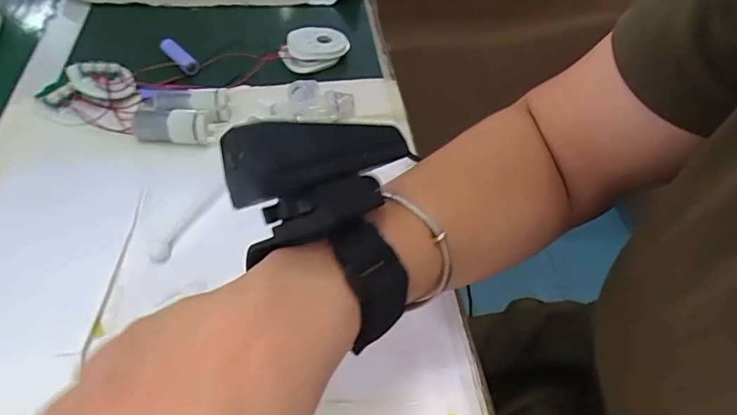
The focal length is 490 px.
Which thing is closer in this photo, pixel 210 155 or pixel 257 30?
pixel 210 155

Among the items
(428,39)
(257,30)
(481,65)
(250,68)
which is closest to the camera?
(250,68)

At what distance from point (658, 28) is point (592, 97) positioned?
47 mm

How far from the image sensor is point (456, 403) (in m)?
0.28

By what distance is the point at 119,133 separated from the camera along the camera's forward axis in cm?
38.5

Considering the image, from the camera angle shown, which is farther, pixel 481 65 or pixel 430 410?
pixel 481 65

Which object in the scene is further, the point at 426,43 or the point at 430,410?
the point at 426,43

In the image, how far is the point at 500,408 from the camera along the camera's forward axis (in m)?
0.36

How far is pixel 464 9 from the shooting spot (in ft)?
3.38

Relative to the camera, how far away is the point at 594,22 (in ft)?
3.83

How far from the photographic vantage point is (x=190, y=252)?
0.32 metres

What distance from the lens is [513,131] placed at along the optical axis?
0.923 ft

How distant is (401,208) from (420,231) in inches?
0.52

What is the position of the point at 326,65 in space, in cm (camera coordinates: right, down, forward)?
(-4.0, -13.5, 46.1)

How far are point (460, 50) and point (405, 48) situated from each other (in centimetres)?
16.2

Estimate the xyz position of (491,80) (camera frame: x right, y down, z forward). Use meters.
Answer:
(0.299, -0.309, 1.197)

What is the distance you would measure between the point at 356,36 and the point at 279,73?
20.5cm

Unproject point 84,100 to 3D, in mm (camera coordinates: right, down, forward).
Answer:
(-236, -89, 396)

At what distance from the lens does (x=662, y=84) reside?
8.57 inches

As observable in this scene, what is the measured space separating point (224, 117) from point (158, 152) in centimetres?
6.0

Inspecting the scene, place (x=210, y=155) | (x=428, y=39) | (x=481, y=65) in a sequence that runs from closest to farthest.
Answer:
(x=210, y=155)
(x=428, y=39)
(x=481, y=65)

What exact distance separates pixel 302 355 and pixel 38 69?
1.742ft

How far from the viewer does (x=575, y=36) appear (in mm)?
1185
